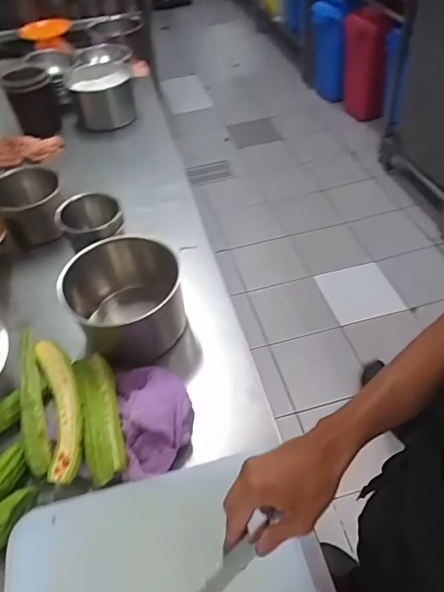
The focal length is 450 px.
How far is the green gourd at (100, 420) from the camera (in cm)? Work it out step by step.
Endpoints: (91, 355), (109, 483)
True span ≈ 19.0 cm
Apparent span = √((109 − 91)² + (483 − 355)²) = 129 px
Depth = focal length × true span / apparent span = 450 × 19.0 / 129 = 66.3 cm
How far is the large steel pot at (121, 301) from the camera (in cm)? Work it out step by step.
Endpoints: (121, 235), (121, 366)
True span ≈ 22.5 cm
Apparent span = 366 − 235 = 131 px
Depth = focal length × true span / apparent span = 450 × 22.5 / 131 = 77.3 cm
